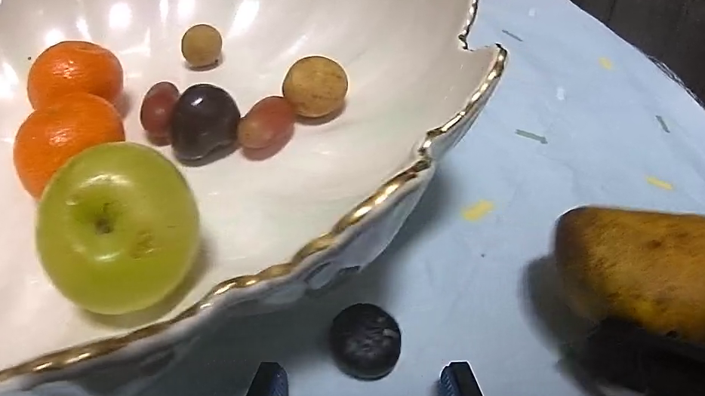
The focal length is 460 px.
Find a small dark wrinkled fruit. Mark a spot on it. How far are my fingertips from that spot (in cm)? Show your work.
Where the fingertips would meet: pixel (362, 376), depth ~ 13.1 cm
Small dark wrinkled fruit: pixel (362, 337), depth ~ 12.5 cm
Forward = object depth - fingertip depth = 12.5 - 13.1 = -0.6 cm
Right of the fingertips ~ 0.0 cm
Down from the fingertips ~ -1.3 cm
Total distance = sqrt(forward**2 + right**2 + down**2) = sqrt((-0.6)**2 + 0.0**2 + (-1.3)**2) = 1.4 cm
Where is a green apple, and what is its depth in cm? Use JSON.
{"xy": [119, 231], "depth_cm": 10.2}
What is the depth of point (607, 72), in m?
0.244
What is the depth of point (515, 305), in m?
0.144
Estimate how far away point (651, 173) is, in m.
0.188
